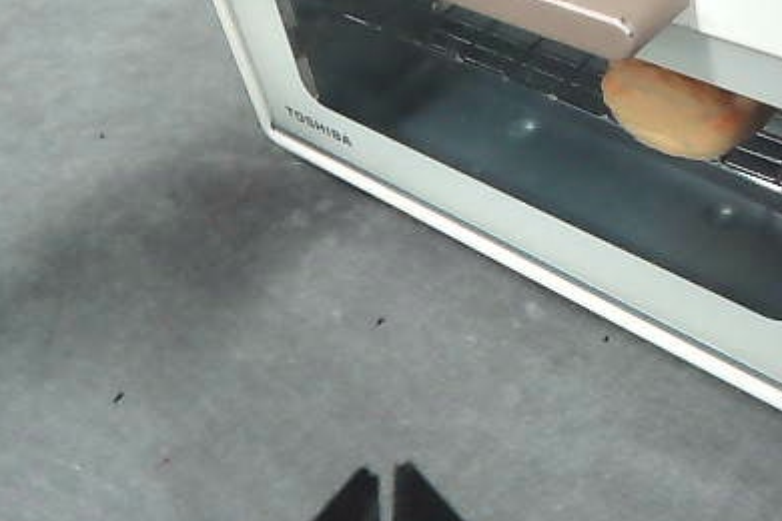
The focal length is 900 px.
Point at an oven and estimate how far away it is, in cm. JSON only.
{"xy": [452, 41], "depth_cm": 47.3}
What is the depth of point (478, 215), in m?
0.38
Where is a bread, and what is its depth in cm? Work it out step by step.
Location: (682, 117)
Edges: (601, 89), (746, 138)
Apparent size = √((746 - 601)² + (138 - 89)²) = 153 px
Real size ≈ 5.1 cm
Depth = focal length × real size / apparent size = 900 × 5.1 / 153 = 30.0 cm
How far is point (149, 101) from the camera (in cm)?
53.2
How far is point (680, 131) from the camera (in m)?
0.29
